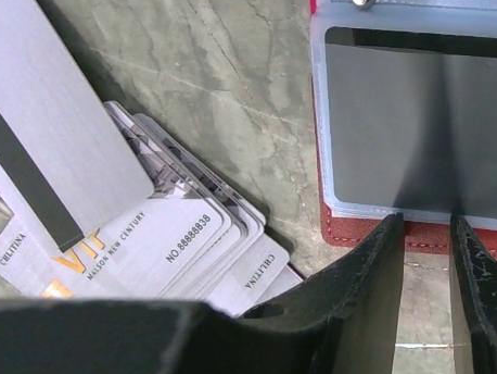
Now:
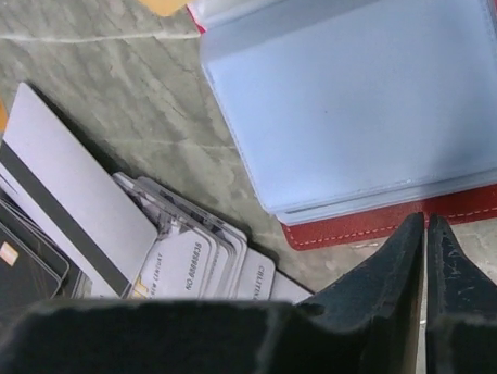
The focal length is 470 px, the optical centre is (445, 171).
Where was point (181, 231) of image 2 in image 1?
[188, 196]
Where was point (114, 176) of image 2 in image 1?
[107, 105]
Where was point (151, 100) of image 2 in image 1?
[193, 31]
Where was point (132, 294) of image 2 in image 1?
[80, 246]
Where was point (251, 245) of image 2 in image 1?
[267, 229]
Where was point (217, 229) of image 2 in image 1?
[231, 204]
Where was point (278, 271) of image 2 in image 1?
[289, 263]
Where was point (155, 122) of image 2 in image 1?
[188, 58]
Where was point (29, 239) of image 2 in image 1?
out of view
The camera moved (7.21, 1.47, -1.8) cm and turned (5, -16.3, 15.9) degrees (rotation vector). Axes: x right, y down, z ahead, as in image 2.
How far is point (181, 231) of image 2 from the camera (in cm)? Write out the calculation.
Match in image 1: (188, 196)
Lens distortion: small
Without the rotation = (188, 196) rotated by (-5, 16.3, -15.9) degrees = (358, 279)
Parallax in x = 358 − 181 = 177 px
Pixels from centre = 358 − 445 = -87 px
Depth = (focal length × move right − pixels from centre × move ahead) / parallax = (470 × 7.21 − (-87) × (-1.8)) / 177 = (3388.7 − 156.6) / 177 = 3232.1 / 177 = 18.3 cm
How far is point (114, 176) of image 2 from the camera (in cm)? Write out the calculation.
Match in image 1: (107, 105)
Lens distortion: too large to triangulate
Depth by eye ≈ 18.5 cm
